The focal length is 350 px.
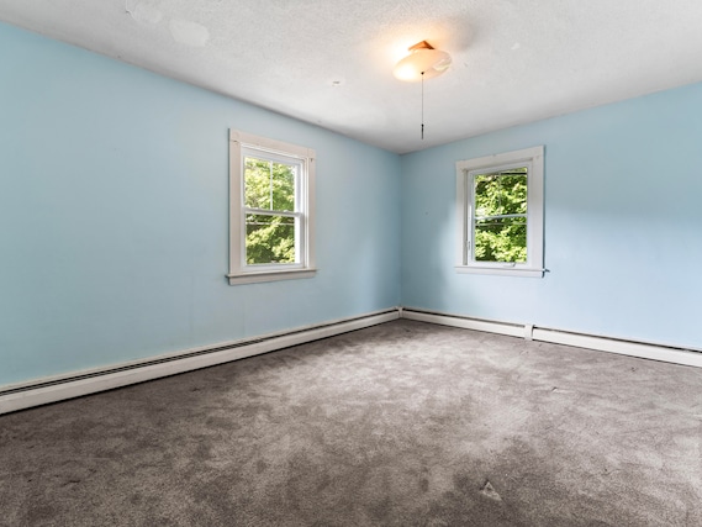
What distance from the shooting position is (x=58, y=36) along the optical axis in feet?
8.09

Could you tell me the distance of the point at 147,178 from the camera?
115 inches

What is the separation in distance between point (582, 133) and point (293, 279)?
3539 mm

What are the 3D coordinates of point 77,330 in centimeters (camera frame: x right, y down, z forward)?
(-200, 49, 259)

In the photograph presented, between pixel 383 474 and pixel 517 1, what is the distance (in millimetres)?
2761

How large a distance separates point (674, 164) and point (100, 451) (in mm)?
4940

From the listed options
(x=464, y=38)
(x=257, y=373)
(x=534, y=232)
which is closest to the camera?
(x=464, y=38)

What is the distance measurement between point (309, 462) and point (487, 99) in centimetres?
354

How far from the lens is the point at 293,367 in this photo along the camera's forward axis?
324 centimetres

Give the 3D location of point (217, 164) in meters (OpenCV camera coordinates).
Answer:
(-1.27, -0.94, 3.37)

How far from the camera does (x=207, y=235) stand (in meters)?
3.31

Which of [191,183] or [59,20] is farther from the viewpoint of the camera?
[191,183]

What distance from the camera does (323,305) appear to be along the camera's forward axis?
14.4 feet

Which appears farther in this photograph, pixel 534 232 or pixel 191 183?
pixel 534 232

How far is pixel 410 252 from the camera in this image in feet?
17.9

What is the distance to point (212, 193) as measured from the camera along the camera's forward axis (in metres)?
3.34

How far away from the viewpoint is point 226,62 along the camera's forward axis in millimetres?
2808

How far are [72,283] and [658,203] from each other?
508 cm

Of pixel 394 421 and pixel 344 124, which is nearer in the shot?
pixel 394 421

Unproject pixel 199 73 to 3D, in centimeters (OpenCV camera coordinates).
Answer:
(-128, -160, 297)

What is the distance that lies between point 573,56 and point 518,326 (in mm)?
2834

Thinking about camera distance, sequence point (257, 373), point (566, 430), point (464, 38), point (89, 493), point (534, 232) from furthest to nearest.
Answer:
1. point (534, 232)
2. point (257, 373)
3. point (464, 38)
4. point (566, 430)
5. point (89, 493)

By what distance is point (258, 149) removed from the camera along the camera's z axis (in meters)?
3.74
